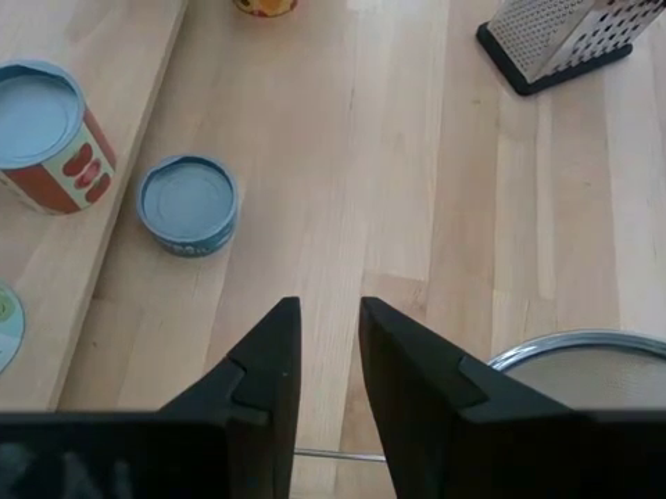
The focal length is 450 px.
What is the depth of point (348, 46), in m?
0.380
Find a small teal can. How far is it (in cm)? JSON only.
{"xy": [188, 193], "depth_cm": 29.8}
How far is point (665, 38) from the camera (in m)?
0.410
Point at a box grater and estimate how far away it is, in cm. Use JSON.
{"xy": [548, 39], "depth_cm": 33.7}
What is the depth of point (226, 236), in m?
0.303
